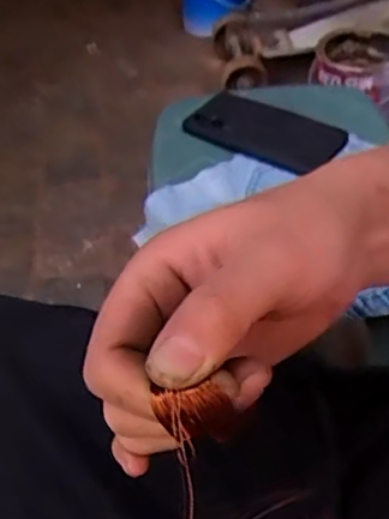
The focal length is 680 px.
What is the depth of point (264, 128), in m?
0.676
